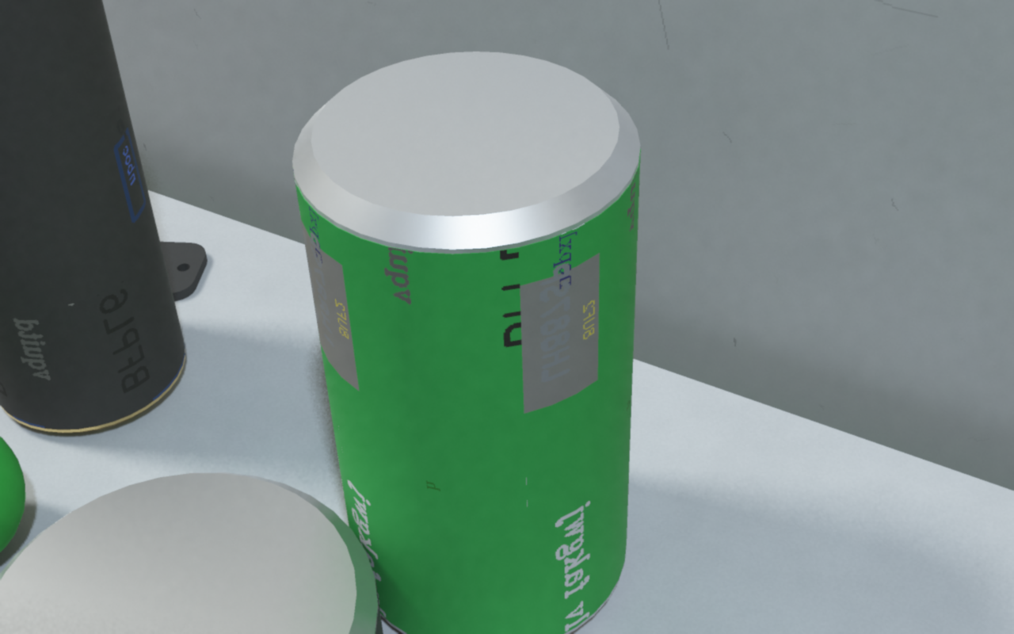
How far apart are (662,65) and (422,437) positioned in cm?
13.2

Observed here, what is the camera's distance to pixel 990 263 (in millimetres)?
333

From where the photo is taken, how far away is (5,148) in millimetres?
312

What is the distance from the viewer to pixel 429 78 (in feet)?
0.90

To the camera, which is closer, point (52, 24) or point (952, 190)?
point (52, 24)

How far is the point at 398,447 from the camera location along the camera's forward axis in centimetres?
27.2

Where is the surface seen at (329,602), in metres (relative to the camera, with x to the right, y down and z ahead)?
(-0.037, 0.059, 0.282)

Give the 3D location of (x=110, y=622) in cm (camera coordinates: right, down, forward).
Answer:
(-8.1, 6.2, 28.0)

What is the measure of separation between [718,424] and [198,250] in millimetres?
173

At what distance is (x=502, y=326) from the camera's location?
0.813 ft

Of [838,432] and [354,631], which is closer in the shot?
[354,631]

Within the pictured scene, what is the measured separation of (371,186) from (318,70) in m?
0.18

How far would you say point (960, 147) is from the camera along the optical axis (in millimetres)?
319

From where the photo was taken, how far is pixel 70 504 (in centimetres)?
35.4

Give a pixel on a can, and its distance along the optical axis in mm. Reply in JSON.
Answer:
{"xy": [478, 334], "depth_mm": 248}

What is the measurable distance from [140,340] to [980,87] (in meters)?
0.22

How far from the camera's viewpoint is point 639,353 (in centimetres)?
41.3

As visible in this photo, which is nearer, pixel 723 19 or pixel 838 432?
pixel 723 19
